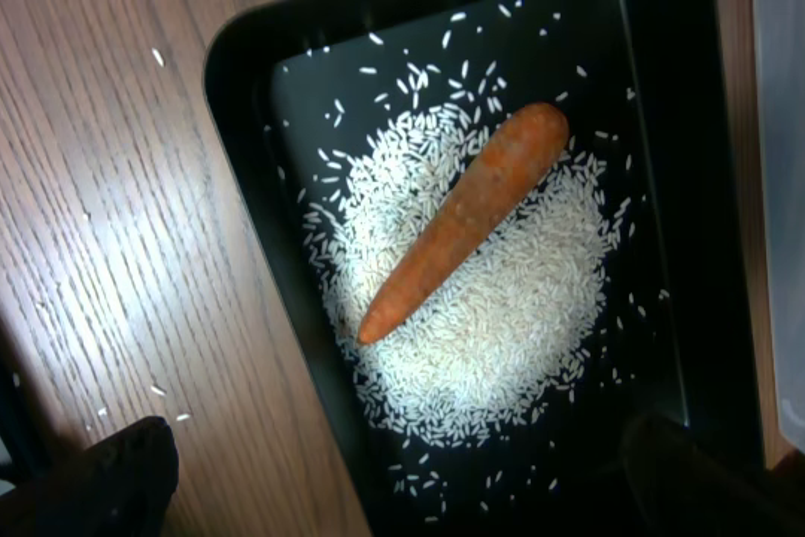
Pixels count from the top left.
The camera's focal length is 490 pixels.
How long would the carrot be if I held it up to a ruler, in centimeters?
13
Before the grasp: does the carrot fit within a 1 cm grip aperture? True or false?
false
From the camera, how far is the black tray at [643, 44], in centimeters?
21
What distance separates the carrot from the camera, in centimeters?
19
